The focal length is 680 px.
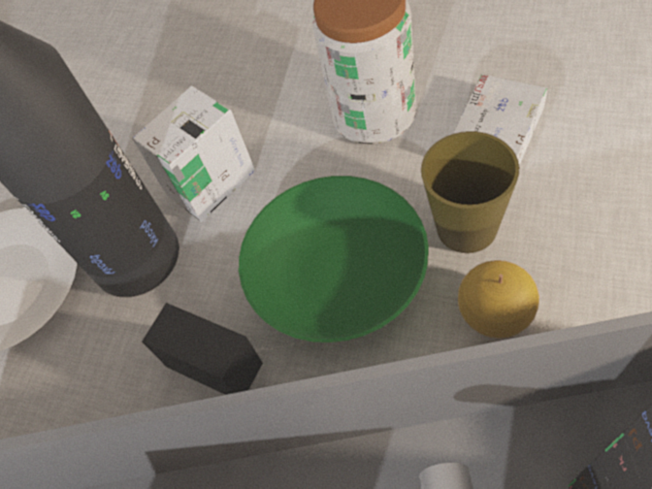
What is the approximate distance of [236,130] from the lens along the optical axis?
0.618 m

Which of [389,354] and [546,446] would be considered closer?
[546,446]

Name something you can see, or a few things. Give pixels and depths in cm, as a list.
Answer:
- bottle [47,146]: 44.7 cm
- cup [469,181]: 59.0 cm
- block [203,350]: 51.8 cm

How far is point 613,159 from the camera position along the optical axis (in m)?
0.618

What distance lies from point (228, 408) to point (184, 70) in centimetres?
46.2

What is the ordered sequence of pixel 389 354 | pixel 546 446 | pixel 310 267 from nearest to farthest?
pixel 546 446
pixel 389 354
pixel 310 267

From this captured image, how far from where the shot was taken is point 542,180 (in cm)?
61.7

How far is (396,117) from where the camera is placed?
63.9 centimetres

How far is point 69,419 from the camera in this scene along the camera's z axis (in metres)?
0.567

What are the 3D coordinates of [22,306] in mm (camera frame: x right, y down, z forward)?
(-286, 58, 629)

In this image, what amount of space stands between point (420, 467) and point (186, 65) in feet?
1.667

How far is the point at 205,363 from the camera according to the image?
1.682 feet

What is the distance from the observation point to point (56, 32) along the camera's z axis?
838 mm

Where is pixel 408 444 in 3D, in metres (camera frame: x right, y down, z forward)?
(0.062, 0.150, 0.513)

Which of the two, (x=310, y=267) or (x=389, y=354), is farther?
(x=310, y=267)

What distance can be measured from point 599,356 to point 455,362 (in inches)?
4.02

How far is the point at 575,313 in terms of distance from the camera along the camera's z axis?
549 millimetres

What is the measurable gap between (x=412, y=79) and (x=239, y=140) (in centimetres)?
17.0
